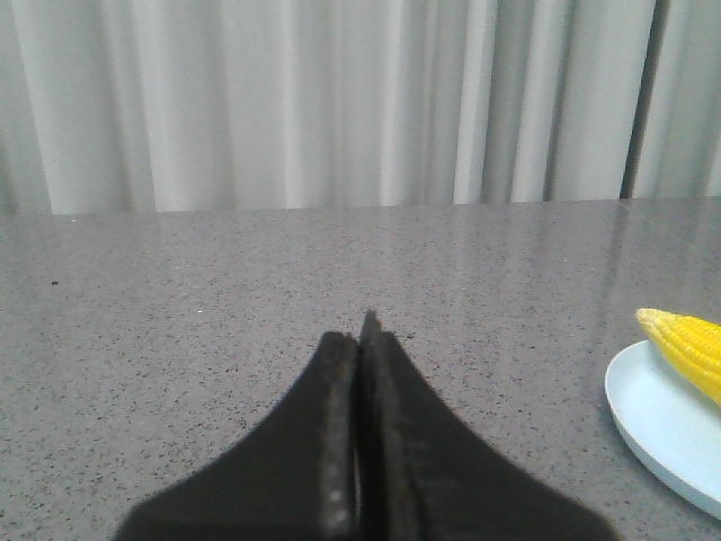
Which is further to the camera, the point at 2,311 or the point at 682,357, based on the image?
the point at 2,311

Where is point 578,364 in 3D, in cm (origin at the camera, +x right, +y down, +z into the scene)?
(16.6, 9.1, 42.6)

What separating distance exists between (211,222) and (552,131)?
19.21 inches

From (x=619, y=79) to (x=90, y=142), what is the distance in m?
0.704

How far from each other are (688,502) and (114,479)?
32.3cm

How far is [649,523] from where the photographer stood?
0.963 ft

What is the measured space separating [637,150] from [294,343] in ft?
1.994

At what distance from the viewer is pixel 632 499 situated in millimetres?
307

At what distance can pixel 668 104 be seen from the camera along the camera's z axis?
771mm

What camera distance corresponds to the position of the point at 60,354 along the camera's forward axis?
43.9cm

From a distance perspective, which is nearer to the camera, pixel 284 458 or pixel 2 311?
pixel 284 458

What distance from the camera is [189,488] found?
6.3cm

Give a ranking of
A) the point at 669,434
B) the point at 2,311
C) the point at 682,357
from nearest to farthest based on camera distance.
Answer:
the point at 669,434 → the point at 682,357 → the point at 2,311

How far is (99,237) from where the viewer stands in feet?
2.201

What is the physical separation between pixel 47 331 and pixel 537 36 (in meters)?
0.649

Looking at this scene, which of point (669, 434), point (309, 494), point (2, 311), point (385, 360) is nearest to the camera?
point (309, 494)

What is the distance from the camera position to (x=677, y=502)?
0.306 m

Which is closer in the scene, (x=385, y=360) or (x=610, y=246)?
(x=385, y=360)

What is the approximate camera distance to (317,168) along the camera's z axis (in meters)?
0.766

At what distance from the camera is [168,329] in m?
0.473

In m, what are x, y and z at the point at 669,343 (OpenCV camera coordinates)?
(0.215, 0.068, 0.388)

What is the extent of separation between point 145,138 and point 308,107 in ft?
0.707

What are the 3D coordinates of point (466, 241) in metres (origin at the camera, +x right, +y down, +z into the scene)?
(0.125, -0.004, 0.656)
